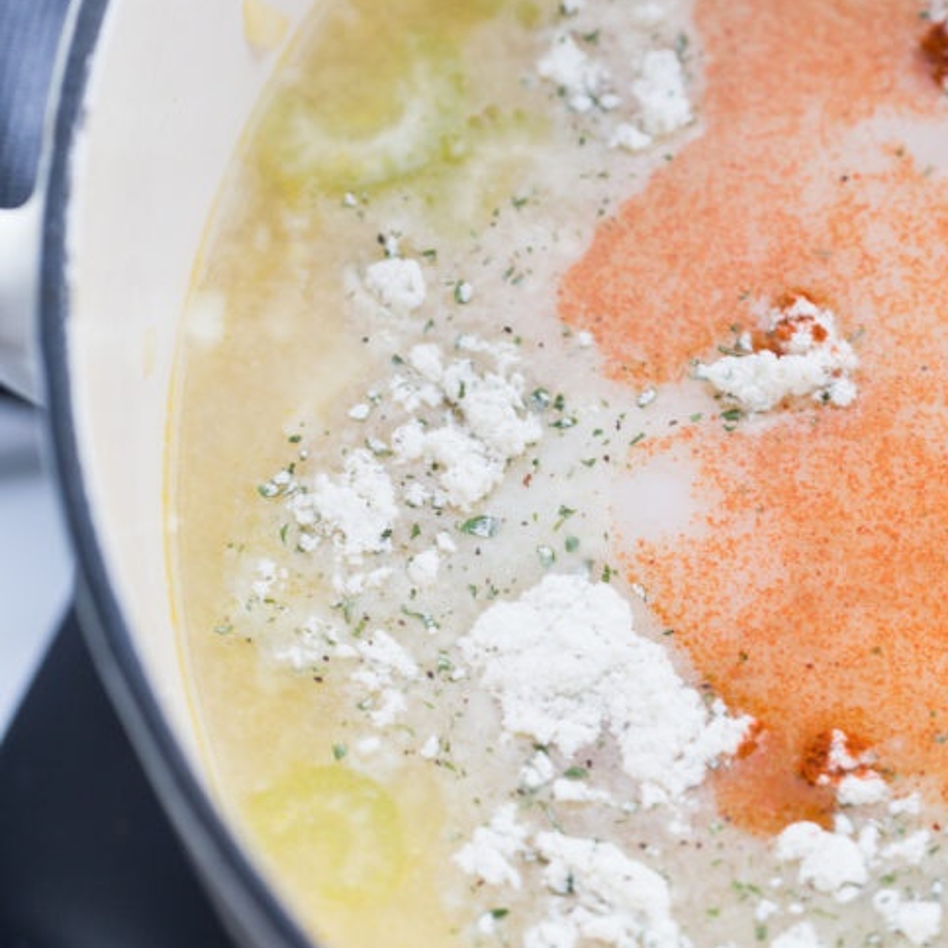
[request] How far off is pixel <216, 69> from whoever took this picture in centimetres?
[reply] 53.5 centimeters or so.
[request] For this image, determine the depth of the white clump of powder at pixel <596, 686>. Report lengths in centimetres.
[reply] Its depth is about 51.8 centimeters.
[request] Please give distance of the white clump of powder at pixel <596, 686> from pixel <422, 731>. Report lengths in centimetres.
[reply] They're about 2.7 centimeters apart.
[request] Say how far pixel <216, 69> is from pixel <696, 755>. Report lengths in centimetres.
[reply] My estimate is 12.8 centimeters.
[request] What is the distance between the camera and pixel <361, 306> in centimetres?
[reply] Somewhere near 54.0 centimeters.
